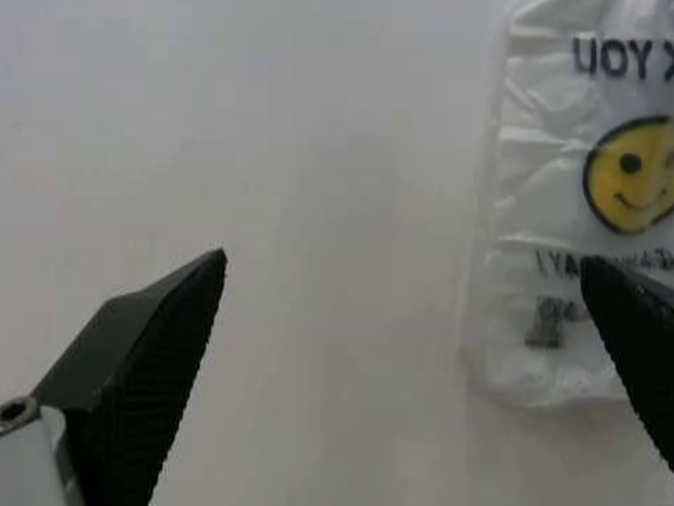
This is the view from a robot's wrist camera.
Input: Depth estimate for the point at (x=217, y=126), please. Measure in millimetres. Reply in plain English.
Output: The point at (x=217, y=126) is at a depth of 506 mm.
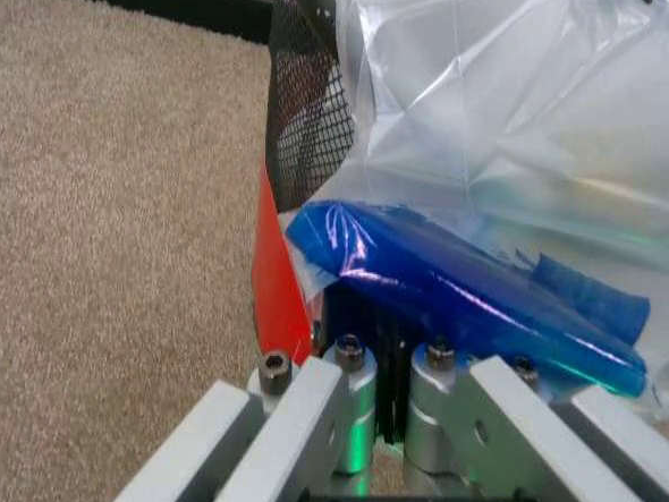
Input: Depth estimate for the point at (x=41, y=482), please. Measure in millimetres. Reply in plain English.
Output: The point at (x=41, y=482) is at a depth of 262 mm.
